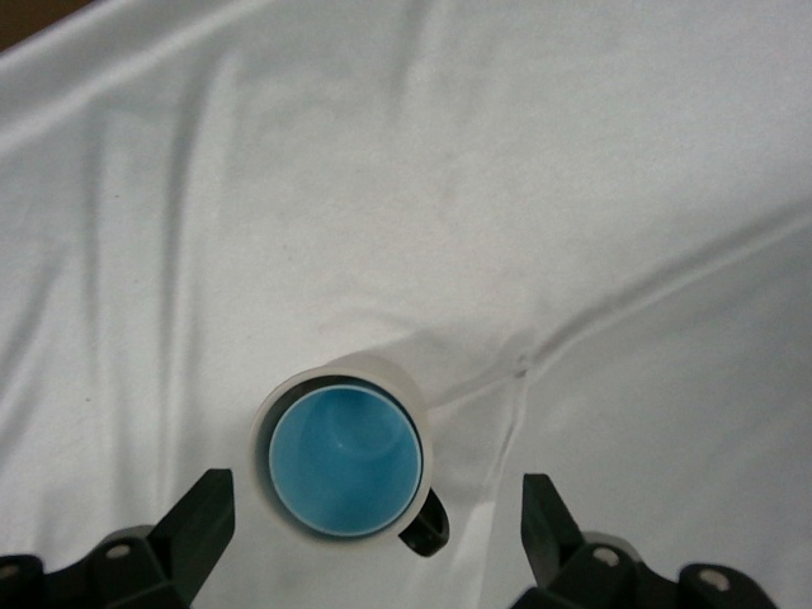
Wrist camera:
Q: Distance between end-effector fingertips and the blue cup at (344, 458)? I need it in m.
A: about 0.156 m
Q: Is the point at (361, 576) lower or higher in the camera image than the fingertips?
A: lower
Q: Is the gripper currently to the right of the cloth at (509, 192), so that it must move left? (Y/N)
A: N
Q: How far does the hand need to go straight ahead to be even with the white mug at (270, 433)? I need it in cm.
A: about 8.1 cm
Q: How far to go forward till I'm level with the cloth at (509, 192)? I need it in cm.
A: about 16.8 cm
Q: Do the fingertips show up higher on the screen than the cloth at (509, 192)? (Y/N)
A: N
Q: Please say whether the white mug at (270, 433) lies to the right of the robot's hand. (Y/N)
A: N
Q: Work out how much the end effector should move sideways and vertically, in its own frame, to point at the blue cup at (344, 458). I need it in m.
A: left: 0.032 m, down: 0.046 m
